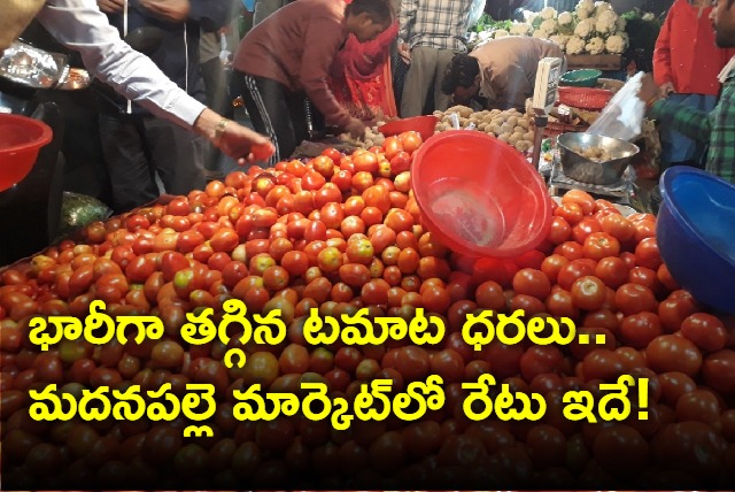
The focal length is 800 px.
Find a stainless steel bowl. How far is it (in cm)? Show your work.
Position in the image: (593, 167)
Endpoints: (559, 152), (629, 162)
Size in the image = √((629 - 559)² + (162 - 152)²) = 71 px
Real size ≈ 26.7 cm
Distance = focal length · real size / size in the image = 800 · 26.7 / 71 = 300.8 cm
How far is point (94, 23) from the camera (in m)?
2.441
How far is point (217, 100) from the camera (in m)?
3.793
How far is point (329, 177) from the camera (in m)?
2.453
